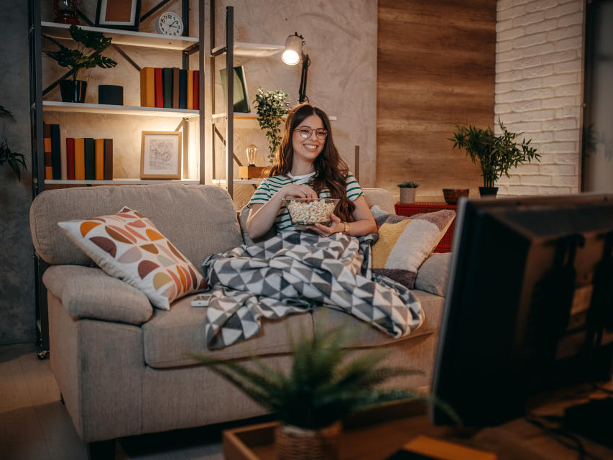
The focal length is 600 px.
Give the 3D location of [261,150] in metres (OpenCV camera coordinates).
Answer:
(-0.28, -0.51, 3.84)

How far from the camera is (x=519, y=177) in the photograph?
14.4 feet

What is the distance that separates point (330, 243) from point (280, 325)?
18.0 inches

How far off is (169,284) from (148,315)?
17cm

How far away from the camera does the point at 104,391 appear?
1.82 metres

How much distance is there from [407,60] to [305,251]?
2.53m

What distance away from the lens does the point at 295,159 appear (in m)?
2.73

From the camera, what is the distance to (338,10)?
399 cm

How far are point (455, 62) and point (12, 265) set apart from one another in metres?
3.28

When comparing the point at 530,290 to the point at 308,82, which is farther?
the point at 308,82

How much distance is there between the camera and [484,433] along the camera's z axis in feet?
3.27

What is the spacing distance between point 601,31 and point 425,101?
1215 mm

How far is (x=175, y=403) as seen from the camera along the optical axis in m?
1.91

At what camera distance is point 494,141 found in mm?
3824

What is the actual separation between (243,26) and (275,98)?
0.59 m

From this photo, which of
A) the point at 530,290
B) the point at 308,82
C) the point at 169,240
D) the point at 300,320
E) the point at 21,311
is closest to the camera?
the point at 530,290

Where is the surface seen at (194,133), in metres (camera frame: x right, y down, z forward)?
(-0.67, -0.58, 3.63)

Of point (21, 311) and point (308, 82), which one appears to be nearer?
point (21, 311)

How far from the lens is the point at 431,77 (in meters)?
4.39

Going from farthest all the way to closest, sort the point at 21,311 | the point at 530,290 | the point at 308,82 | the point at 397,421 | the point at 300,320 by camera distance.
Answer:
the point at 308,82, the point at 21,311, the point at 300,320, the point at 397,421, the point at 530,290

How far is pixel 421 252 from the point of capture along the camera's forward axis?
243 cm

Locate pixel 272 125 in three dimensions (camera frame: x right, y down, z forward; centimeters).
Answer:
(-20, -60, 348)

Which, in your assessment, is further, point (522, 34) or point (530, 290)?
point (522, 34)
